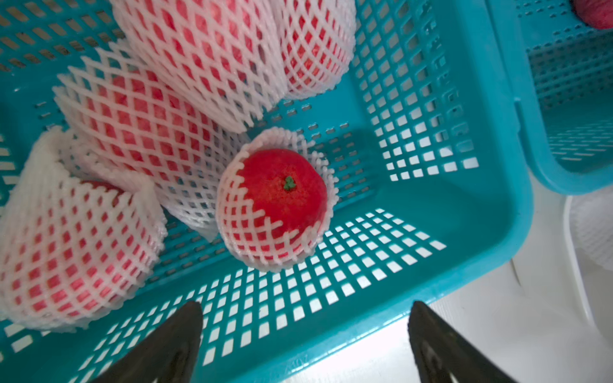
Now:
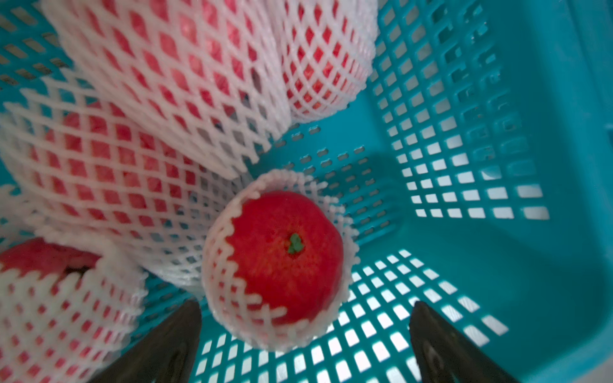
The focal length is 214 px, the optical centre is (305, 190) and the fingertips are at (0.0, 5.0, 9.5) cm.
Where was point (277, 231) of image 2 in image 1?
[275, 173]
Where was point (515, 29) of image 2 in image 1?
[452, 23]
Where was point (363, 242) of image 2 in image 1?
[347, 203]
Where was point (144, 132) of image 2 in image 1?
[172, 95]
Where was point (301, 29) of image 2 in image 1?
[295, 17]
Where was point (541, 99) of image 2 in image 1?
[469, 74]
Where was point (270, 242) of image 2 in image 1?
[270, 180]
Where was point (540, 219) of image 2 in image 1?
[473, 167]
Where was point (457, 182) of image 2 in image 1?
[419, 147]
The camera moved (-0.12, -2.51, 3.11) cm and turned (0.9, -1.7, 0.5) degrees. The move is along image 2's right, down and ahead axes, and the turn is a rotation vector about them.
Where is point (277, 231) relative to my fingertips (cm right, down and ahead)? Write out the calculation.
Match in image 1: (275, 173)
Lens distortion: small
Corrected for the turn = (275, 173) rotated by (-0.9, 1.7, -0.5) degrees = (281, 177)
Shift in y = 177 - 231 = -54 px
Pixels from centre = 177 - 190 = -13 px
Depth = (focal length * move down - pixels from centre * move ahead) / shift = (214 * (-2.51) - (-13) * 3.11) / (-54) = (-537.14 - (-40.43)) / (-54) = -496.71 / (-54) = 9.2 cm
Right of the camera ~ -1.2 cm
Down from the camera ~ 1.6 cm
Offset = (right, down, depth) - fingertips = (-1.2, 1.6, 9.2) - (0.0, 5.0, 9.5) = (-1.2, -3.4, -0.3) cm
Between the fingers? no
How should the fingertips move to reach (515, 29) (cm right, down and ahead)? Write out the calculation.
Match in image 1: (452, 23)
Lens distortion: small
Corrected for the turn = (452, 23) rotated by (-0.9, 1.7, -0.5) degrees = (458, 24)
Shift in x = 458 - 515 = -57 px
Pixels from centre = 458 - 305 = 153 px
Depth = (focal length * move right - pixels from centre * move ahead) / shift = (214 * (-0.12) - 153 * 3.11) / (-57) = (-25.68 - 475.83) / (-57) = -501.51 / (-57) = 8.8 cm
Right of the camera ~ 8.7 cm
Down from the camera ~ -6.2 cm
Offset = (right, down, depth) - fingertips = (8.7, -6.2, 8.8) - (0.0, 5.0, 9.5) = (8.7, -11.2, -0.7) cm
Between the fingers? no
